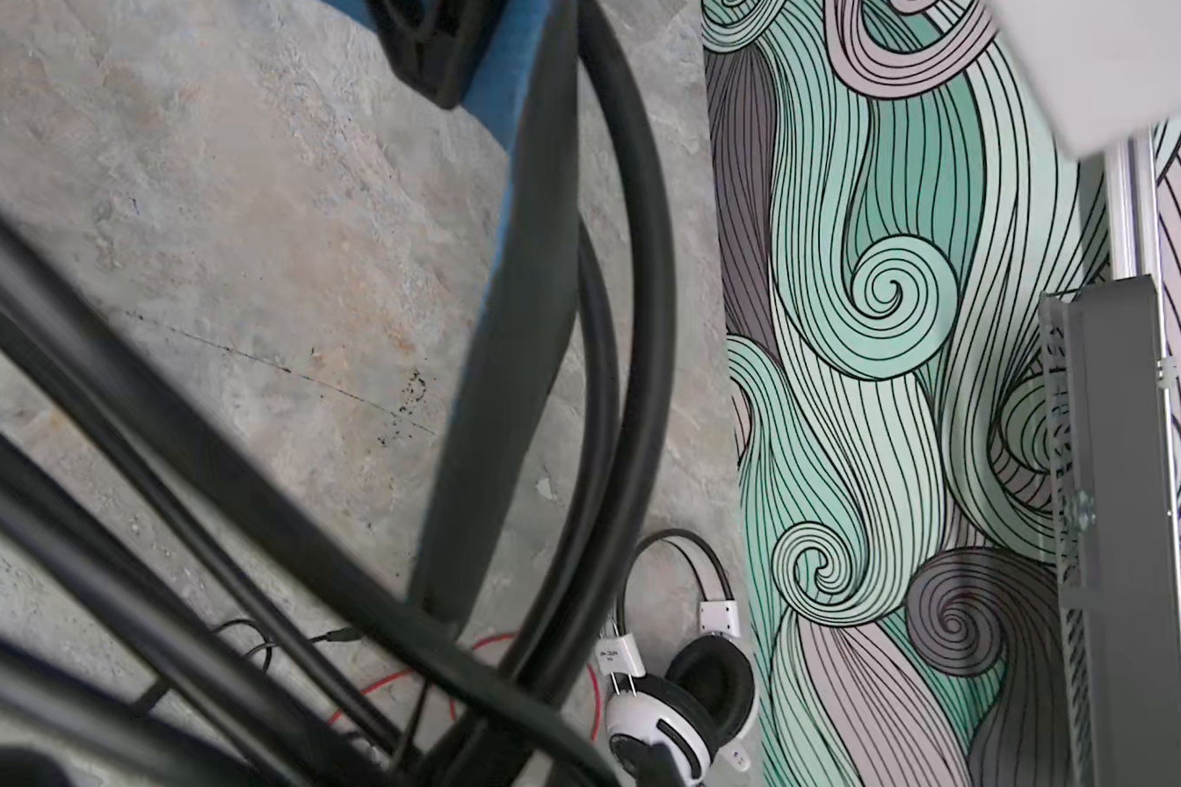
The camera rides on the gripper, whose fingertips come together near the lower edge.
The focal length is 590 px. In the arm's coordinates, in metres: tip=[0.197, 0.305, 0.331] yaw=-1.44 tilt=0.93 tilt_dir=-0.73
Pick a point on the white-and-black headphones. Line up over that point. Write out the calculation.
White-and-black headphones: pixel (688, 710)
Spot straight below the gripper: (171, 576)
Offset right in the image ≈ 0.345 m
Offset up in the image ≈ -0.130 m
Image right, in the arm's axes = (cos(yaw), sin(yaw)) = (cos(-1.44), sin(-1.44)) = (0.130, -0.991)
Image up, in the arm's axes = (-sin(yaw), cos(yaw)) = (0.991, 0.130)
Move = offset right × image right + offset up × image up = 0.345 × (0.130, -0.991) + (-0.130) × (0.991, 0.130) = (-0.084, -0.359) m
Target = tip + move = (0.197, 0.305) + (-0.084, -0.359) = (0.113, -0.054) m
Length of the move = √((-0.084)² + (-0.359)²) = 0.369 m
Already lined up (within 0.02 m)? 0.369 ≥ 0.02, so no
